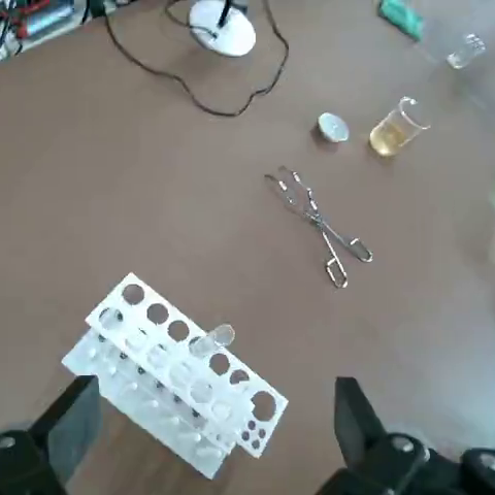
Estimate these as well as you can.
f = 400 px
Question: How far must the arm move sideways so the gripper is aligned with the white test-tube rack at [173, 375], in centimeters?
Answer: 6.3 centimeters to the left

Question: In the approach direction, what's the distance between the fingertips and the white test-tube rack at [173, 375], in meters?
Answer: 0.231 meters

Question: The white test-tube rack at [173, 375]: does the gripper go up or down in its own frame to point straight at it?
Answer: down

